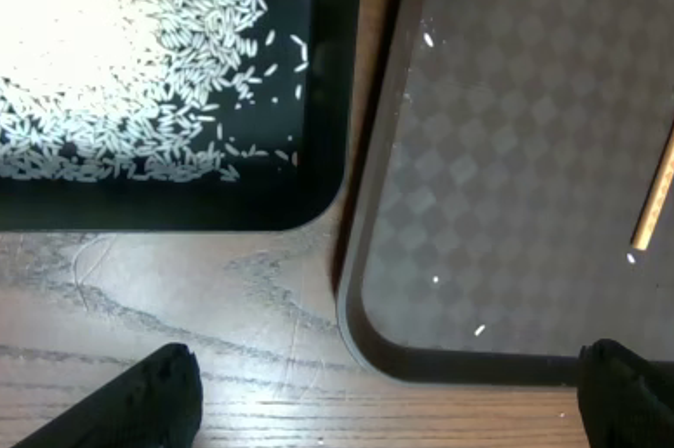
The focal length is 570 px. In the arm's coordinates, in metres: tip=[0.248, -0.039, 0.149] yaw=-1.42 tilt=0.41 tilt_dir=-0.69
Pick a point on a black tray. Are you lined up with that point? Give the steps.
Black tray: at (282, 195)
Spot straight below the gripper: (272, 193)
Offset right in the image ≈ 0.005 m
Offset up in the image ≈ -0.002 m
Image right, in the arm's axes = (cos(yaw), sin(yaw)) = (cos(-1.42), sin(-1.42)) = (0.150, -0.989)
Image up, in the arm's axes = (-sin(yaw), cos(yaw)) = (0.989, 0.150)
Move = offset right × image right + offset up × image up = 0.005 × (0.150, -0.989) + (-0.002) × (0.989, 0.150) = (-0.001, -0.005) m
New position = tip + move = (0.248, -0.039) + (-0.001, -0.005) = (0.247, -0.044) m
Length of the move = √((-0.001)² + (-0.005)²) = 0.005 m
Lined up (within 0.02 m)? 0.005 < 0.02, so yes
